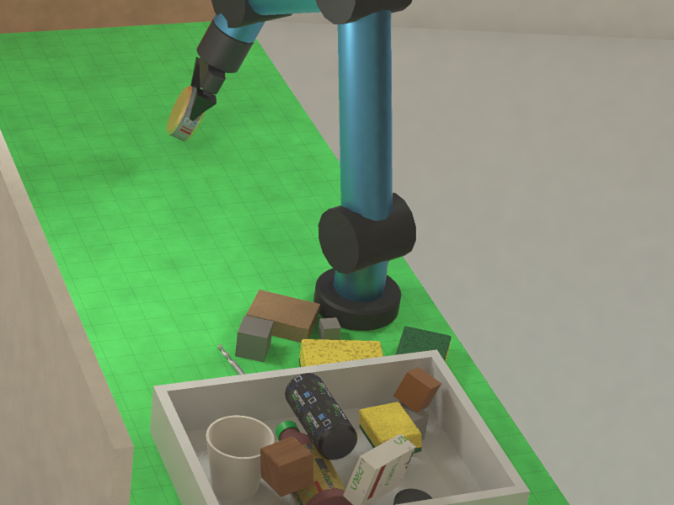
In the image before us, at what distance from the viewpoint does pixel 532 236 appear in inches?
183.60

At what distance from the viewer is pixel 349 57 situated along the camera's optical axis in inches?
103.14

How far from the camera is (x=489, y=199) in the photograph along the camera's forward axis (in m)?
4.788

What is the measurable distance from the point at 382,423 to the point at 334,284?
373 mm

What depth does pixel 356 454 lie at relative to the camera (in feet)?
8.314

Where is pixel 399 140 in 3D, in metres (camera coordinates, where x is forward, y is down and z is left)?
(4.977, -0.288, -0.162)

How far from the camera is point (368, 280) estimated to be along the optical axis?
2.754 m

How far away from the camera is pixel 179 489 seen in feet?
7.946

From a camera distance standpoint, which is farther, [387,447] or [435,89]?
[435,89]

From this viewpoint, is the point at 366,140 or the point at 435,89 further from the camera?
the point at 435,89

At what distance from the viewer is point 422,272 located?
14.689 feet

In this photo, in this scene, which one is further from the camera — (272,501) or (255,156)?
(255,156)

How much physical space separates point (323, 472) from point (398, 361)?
0.256 metres

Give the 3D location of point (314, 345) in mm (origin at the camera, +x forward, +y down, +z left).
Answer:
(2666, 128, 31)

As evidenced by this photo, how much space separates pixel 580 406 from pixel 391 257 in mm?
1476

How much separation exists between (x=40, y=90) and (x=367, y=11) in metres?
0.861

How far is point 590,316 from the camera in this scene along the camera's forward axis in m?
4.408

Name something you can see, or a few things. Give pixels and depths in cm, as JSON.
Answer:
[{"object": "cup", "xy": [236, 455], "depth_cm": 246.8}, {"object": "cube", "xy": [417, 390], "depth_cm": 254.4}]
